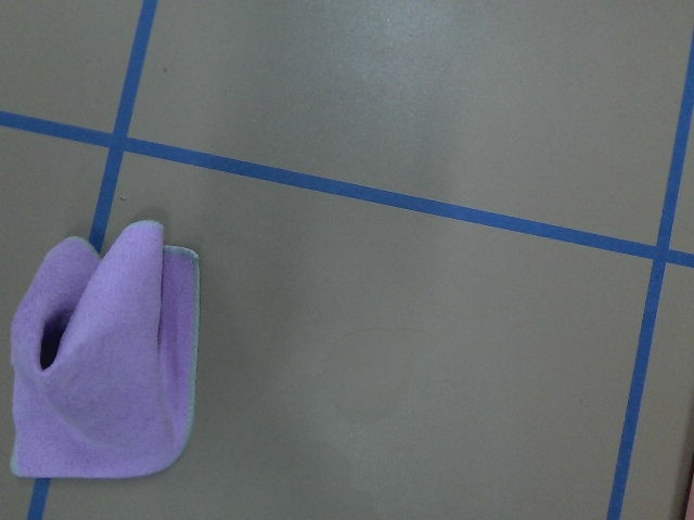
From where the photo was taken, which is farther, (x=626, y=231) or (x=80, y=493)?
(x=626, y=231)

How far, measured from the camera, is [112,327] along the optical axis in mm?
271

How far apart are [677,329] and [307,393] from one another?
27.5 cm

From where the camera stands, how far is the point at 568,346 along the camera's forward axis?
1.191 ft

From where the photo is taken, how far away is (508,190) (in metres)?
0.363

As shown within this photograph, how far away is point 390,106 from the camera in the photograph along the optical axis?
14.13 inches

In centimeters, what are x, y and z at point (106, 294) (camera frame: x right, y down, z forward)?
(-13.4, 2.0, 27.9)

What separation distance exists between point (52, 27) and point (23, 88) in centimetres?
4.7

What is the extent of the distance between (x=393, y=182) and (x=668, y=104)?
215mm

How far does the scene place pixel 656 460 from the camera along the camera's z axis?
1.198ft

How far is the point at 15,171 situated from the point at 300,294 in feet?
0.697

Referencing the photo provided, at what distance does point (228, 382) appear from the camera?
0.348m

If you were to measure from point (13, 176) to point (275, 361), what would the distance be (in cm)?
22.0

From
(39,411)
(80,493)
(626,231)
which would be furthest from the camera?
(626,231)

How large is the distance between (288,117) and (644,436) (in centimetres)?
34.6

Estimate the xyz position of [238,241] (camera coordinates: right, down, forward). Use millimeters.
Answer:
(-77, -12, 351)

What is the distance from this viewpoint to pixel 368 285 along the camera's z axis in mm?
355

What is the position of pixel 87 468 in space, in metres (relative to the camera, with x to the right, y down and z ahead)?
(-0.172, 0.139, 0.329)

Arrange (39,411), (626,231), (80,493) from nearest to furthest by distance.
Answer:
(39,411)
(80,493)
(626,231)

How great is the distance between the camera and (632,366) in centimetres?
36.6

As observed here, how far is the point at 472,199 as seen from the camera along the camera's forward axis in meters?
0.361

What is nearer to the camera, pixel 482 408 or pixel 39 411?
pixel 39 411
